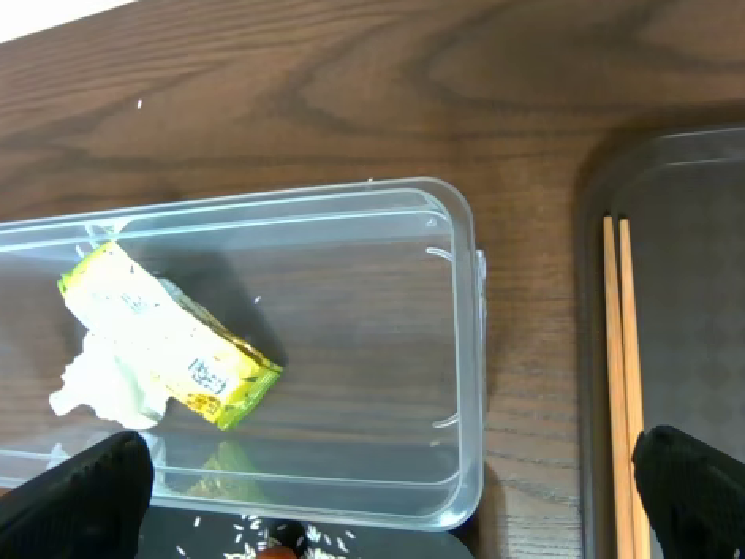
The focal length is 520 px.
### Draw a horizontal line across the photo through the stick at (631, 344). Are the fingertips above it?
Nope.

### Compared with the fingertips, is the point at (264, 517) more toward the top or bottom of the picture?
Bottom.

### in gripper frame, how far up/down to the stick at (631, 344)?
Down: 7.1 centimetres.

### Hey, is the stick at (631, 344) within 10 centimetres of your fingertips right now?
Nope.

